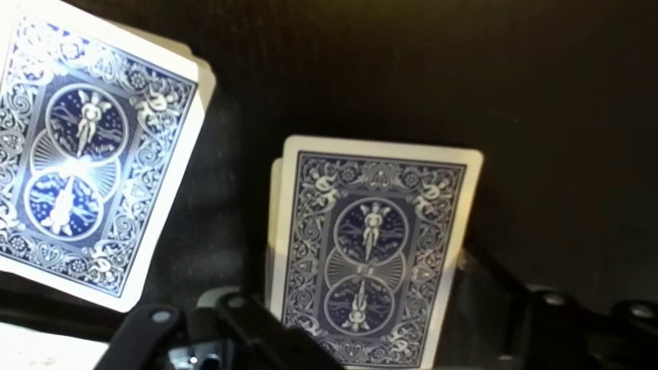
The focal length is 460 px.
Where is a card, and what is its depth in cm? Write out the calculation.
Location: (375, 197)
Edges: (275, 247), (454, 263)
Span in pixels = √((454 - 275)² + (263 - 247)²) = 180 px
Physical span ≈ 6.0 cm
Distance from the camera = focal length · physical span / span in pixels = 460 · 6.0 / 180 = 15.3 cm
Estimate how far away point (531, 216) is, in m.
0.16
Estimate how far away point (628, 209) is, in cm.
15.6
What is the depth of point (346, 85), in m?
0.14
